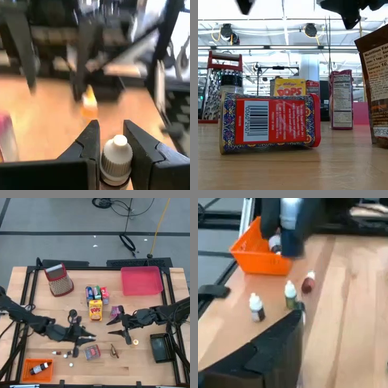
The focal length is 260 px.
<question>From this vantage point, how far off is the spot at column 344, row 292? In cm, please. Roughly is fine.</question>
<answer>about 45 cm</answer>
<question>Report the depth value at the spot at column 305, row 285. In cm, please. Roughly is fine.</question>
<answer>about 45 cm</answer>
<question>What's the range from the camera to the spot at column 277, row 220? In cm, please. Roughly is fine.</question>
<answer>about 16 cm</answer>
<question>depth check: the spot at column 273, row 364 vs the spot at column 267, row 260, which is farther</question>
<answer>the spot at column 267, row 260</answer>
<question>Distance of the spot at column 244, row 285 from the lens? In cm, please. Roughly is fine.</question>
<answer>about 50 cm</answer>
